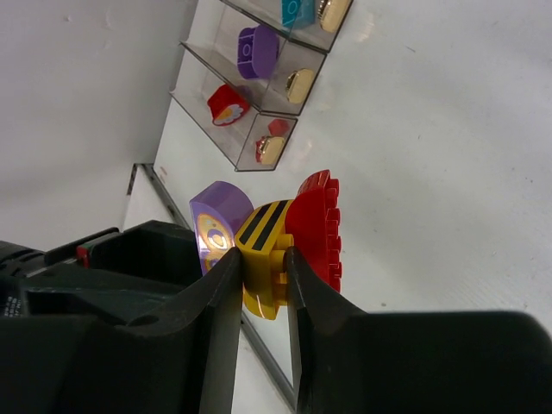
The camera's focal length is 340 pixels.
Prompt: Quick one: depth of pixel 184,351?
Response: about 0.058 m

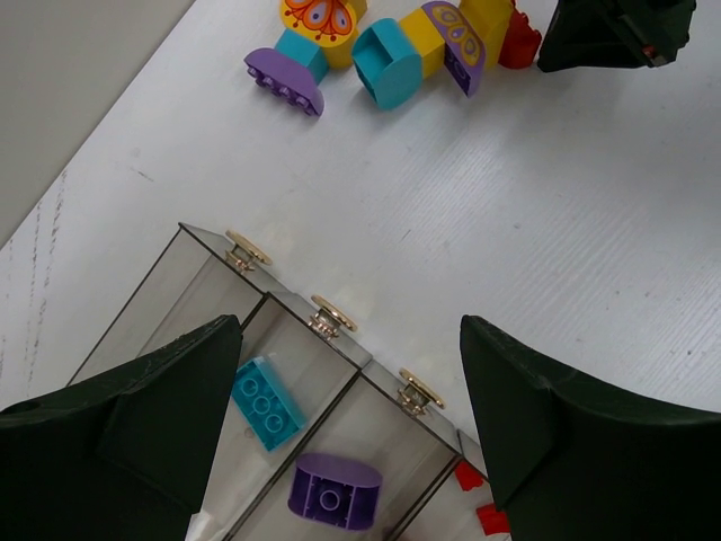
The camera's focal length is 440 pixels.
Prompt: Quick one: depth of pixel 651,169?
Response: about 0.317 m

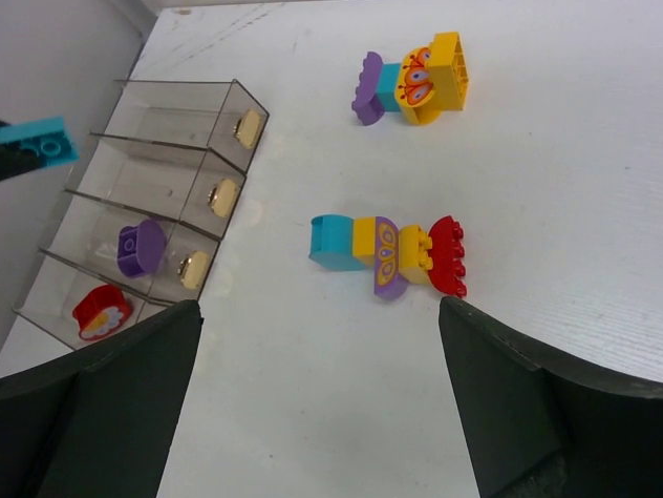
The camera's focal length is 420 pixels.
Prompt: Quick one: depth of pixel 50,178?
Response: about 0.664 m

